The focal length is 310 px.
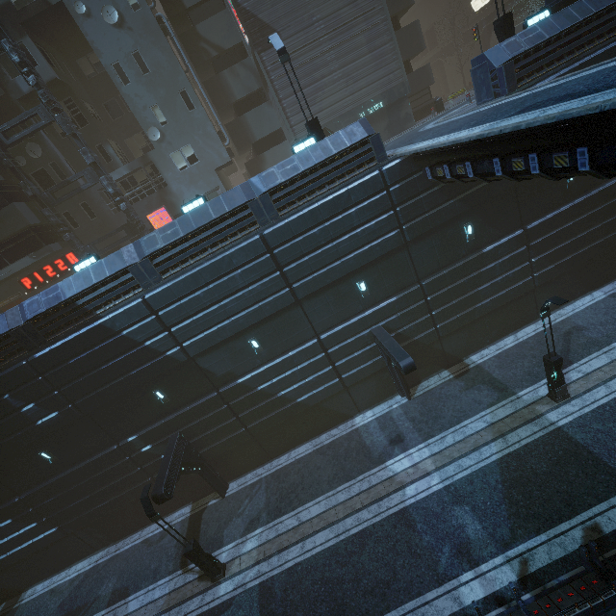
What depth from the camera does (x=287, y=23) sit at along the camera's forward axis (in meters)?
20.0

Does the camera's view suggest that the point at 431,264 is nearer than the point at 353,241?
No

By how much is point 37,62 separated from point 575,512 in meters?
36.1

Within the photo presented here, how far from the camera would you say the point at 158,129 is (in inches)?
868

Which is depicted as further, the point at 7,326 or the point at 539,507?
the point at 7,326

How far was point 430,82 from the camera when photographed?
2539 centimetres

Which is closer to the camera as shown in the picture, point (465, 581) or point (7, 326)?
point (465, 581)

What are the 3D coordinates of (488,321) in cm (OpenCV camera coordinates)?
(1038, 80, 1772)

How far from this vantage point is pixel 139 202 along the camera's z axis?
23.5 metres

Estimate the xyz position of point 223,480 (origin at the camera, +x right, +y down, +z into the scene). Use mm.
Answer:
(-4913, 10079, 17969)

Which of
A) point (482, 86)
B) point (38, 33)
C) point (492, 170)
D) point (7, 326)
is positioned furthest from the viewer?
point (38, 33)

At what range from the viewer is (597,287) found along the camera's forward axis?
720 inches

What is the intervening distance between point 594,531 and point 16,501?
25.6m

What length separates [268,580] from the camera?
42.8 ft

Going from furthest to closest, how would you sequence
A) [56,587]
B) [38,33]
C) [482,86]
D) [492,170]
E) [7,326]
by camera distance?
[38,33]
[56,587]
[482,86]
[7,326]
[492,170]

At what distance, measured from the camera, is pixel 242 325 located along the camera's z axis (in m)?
15.0

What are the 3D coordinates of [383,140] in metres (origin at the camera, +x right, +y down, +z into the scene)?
(5.82, -12.94, 23.73)

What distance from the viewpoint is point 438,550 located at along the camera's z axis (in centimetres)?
1130

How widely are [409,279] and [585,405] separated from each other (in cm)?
911

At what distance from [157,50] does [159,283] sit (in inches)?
693

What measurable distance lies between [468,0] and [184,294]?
48133mm

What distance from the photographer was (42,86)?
18.7m

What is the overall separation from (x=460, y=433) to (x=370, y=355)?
557 cm
